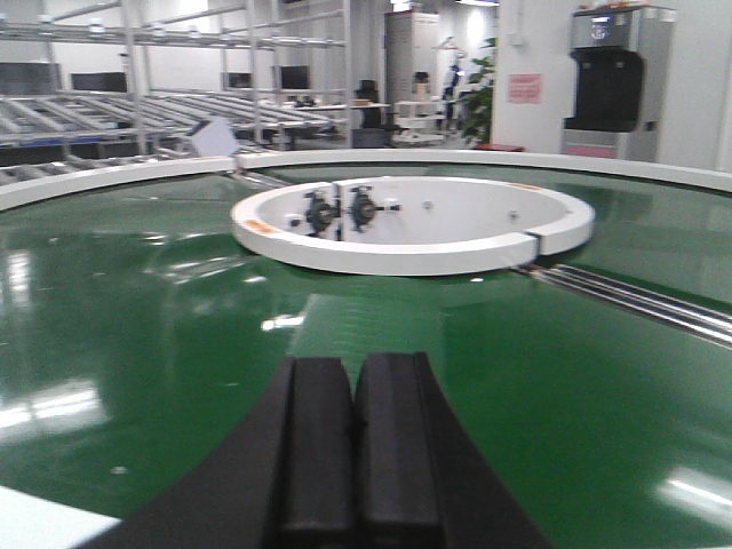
[request] In three-dimensional space, how far apart are the point at (56, 466) and the belt at (415, 257) (mm)?
[reply] around 459 mm
[request] Tell me whether the belt at (415, 257) is closer to the camera than the point at (511, 463). Answer yes or no.
[reply] no
[request] The point at (56, 466): less than 200 mm from camera? Answer yes or no.
[reply] no
[request] Which of these is closer to the viewer: the point at (149, 329) or the point at (364, 157)?
[reply] the point at (149, 329)
[request] Distance of the point at (134, 205) from camera < 3000 mm? Answer yes or no.
[reply] yes
[request] Need the farther of the point at (38, 455) and the point at (345, 360) from the camera.
[reply] the point at (345, 360)
